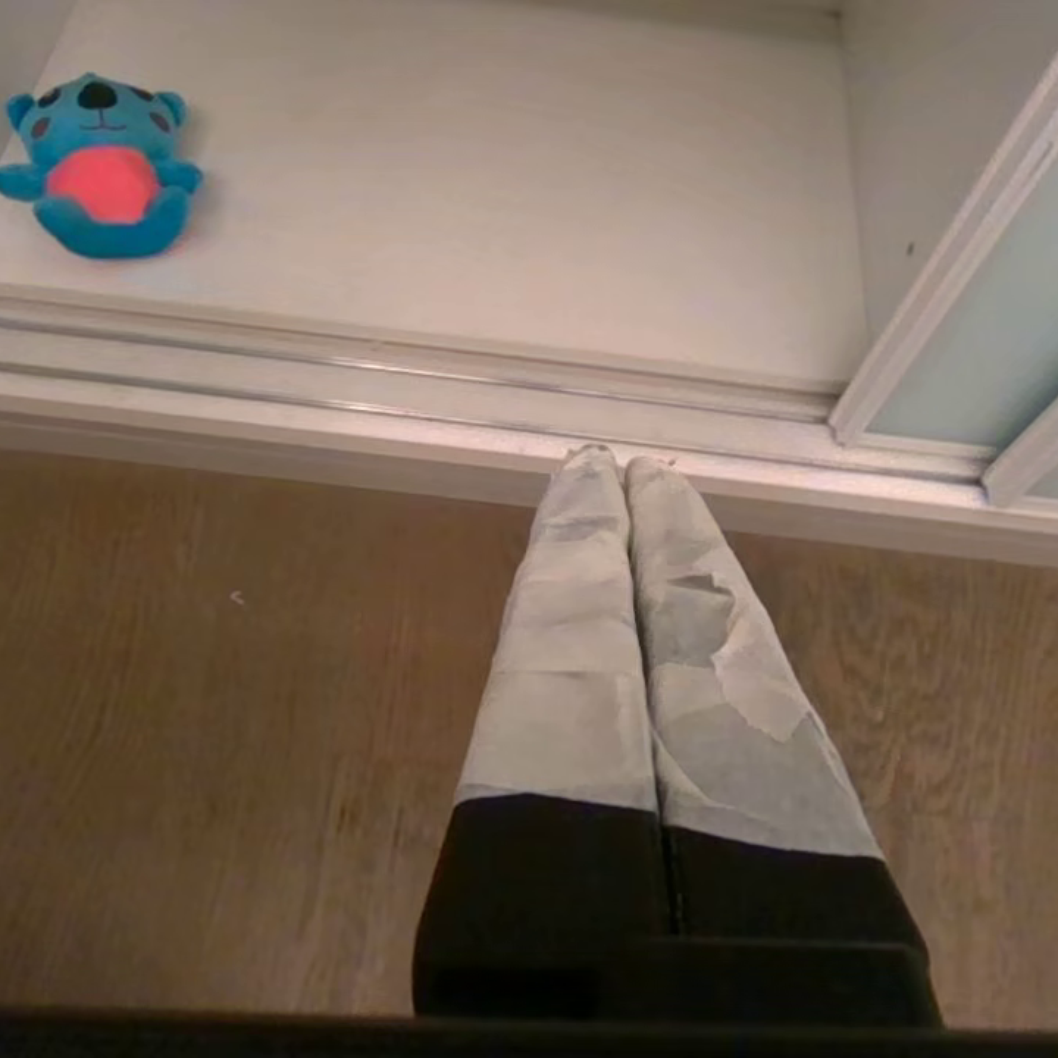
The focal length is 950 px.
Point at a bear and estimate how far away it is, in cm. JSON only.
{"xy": [105, 178], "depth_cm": 70.0}
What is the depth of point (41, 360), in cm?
71.7
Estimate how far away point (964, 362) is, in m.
0.639
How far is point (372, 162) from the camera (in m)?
0.814
